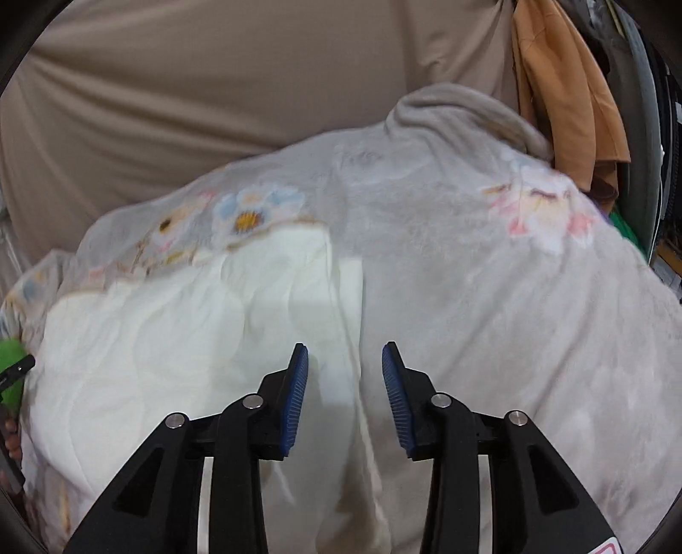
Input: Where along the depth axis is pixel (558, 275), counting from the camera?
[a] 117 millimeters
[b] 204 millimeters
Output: b
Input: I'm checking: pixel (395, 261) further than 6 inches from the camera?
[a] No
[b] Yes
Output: b
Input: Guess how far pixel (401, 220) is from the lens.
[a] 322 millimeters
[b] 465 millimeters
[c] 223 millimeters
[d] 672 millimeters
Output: a
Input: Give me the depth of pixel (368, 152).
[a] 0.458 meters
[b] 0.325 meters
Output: a
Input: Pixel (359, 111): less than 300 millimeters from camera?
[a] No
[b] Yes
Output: a
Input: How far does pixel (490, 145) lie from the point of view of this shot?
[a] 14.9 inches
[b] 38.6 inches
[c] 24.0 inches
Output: a
